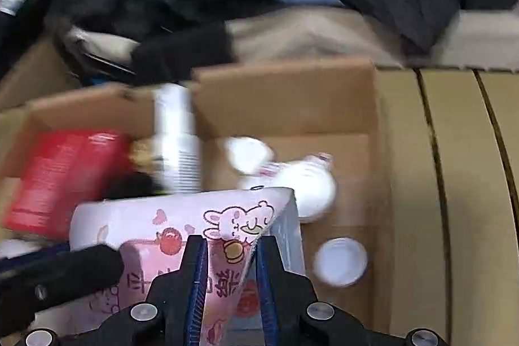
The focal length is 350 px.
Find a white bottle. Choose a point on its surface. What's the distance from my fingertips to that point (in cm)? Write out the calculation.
Where the fingertips would meet: pixel (234, 251), depth ≈ 12.9 cm
White bottle: pixel (175, 141), depth ≈ 23.2 cm
Ahead = object depth - fingertip depth = 23.2 - 12.9 = 10.3 cm
Right of the fingertips ≈ -3.8 cm
Down from the fingertips ≈ -4.6 cm
Total distance = sqrt(ahead^2 + right^2 + down^2) = sqrt(10.3^2 + (-3.8)^2 + (-4.6)^2) = 11.9 cm
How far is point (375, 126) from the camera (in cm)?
18.8
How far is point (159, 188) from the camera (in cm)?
24.7
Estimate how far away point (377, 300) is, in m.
0.172
